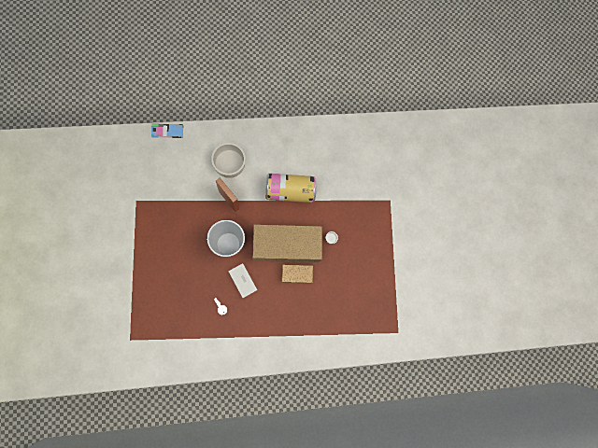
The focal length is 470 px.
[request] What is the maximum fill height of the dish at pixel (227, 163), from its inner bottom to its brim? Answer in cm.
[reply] 3.4
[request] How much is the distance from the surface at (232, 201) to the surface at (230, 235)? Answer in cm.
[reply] 11.8
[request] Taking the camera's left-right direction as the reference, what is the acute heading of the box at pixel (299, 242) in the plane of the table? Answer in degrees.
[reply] 1
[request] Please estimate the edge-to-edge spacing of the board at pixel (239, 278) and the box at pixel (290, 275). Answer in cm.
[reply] 6.2
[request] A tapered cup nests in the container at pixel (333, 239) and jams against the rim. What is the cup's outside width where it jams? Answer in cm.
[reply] 2.7
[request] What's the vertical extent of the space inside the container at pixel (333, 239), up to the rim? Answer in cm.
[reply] 0.9
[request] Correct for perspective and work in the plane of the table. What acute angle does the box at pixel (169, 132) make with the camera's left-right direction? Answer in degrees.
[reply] 1
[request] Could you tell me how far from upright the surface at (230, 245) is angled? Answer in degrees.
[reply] 90
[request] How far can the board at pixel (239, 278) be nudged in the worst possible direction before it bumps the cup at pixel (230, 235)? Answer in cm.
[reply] 2.9
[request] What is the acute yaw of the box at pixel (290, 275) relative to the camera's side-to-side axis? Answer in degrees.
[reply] 1
